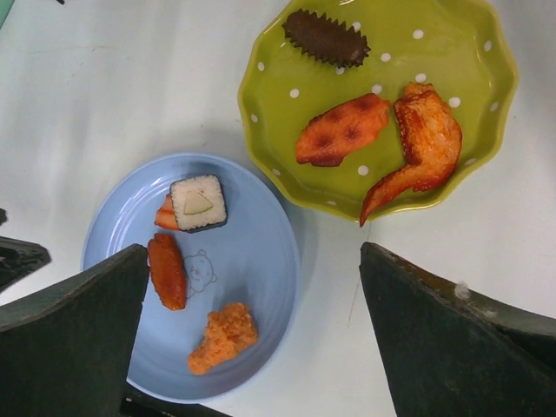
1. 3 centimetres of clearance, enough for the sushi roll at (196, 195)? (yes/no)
No
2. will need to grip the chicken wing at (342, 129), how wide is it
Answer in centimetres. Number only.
3.6
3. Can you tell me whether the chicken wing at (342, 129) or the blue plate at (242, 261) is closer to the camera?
chicken wing
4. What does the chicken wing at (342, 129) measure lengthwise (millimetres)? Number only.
76
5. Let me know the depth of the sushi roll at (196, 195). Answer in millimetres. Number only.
298
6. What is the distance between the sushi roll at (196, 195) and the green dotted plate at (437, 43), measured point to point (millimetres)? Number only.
214
